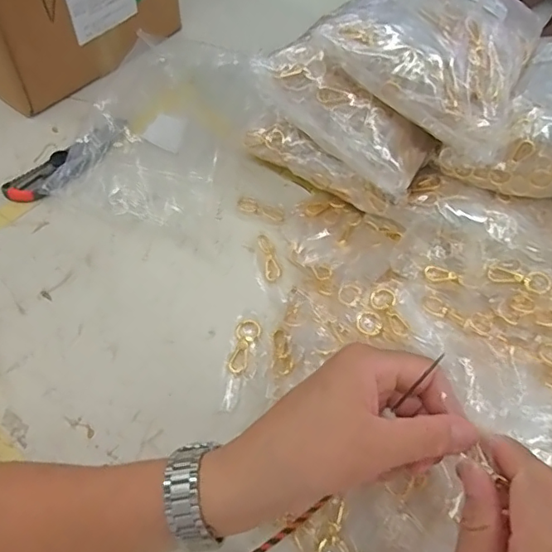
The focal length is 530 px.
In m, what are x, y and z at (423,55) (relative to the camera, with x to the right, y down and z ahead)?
(0.124, -0.185, 0.432)

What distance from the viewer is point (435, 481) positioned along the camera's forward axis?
386 mm

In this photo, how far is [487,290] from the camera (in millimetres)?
467

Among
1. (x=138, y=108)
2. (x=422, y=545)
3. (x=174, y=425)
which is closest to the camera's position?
(x=422, y=545)

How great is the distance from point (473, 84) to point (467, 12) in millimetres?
71

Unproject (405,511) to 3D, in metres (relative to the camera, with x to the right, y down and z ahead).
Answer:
(0.092, 0.166, 0.391)

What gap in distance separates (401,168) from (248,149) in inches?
7.10

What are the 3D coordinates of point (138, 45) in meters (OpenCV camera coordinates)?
(-0.177, -0.296, 0.663)

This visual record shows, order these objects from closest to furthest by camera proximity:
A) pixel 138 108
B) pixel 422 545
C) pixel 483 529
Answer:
pixel 483 529
pixel 422 545
pixel 138 108

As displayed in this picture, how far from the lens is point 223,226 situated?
1.786ft

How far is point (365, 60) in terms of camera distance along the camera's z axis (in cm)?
44.1

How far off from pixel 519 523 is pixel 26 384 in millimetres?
369

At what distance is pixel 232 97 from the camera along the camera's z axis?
581mm

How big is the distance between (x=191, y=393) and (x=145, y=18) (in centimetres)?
47.7

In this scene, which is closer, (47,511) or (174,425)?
(47,511)

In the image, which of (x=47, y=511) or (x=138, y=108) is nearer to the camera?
(x=47, y=511)

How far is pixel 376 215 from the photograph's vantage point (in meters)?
0.528

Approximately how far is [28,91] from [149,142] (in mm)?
158

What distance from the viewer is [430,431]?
313mm

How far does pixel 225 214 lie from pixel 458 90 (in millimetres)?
255

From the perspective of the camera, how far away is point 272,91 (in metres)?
0.493

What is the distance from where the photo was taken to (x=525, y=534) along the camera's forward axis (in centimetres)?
26.5
